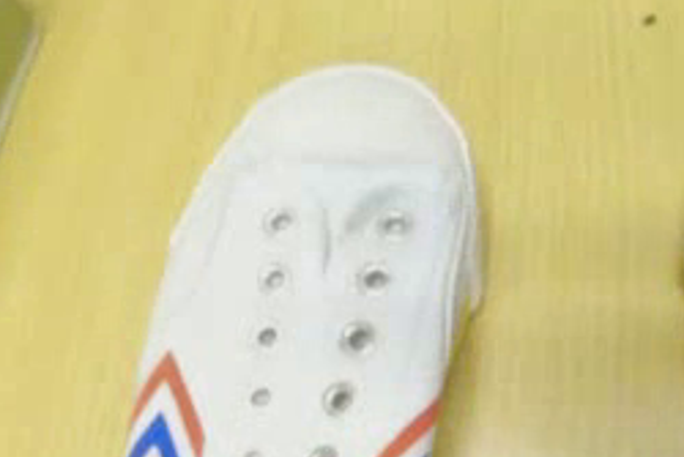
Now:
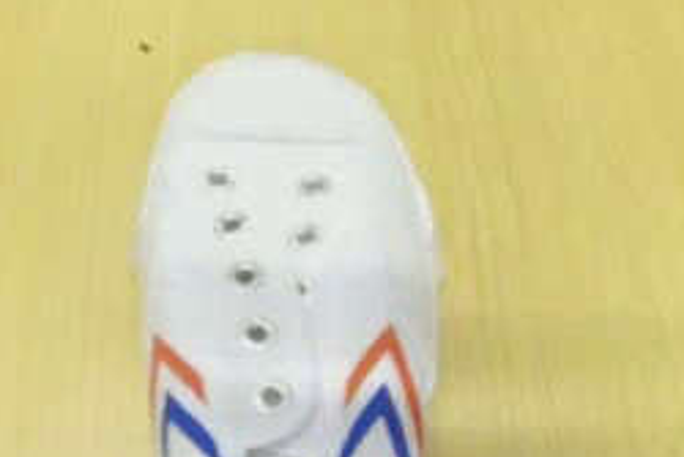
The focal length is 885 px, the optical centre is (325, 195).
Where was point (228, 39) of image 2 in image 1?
out of view
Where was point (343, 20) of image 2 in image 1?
out of view
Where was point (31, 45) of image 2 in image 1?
[531, 6]
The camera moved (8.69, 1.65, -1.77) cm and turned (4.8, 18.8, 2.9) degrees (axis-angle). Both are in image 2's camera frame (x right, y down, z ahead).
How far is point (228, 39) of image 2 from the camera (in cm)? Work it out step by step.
Same point in image 1: out of view, so can't triangulate
Depth ~ 34.5 cm
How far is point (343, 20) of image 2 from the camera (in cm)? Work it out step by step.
Same point in image 1: out of view, so can't triangulate
Depth ~ 35.5 cm
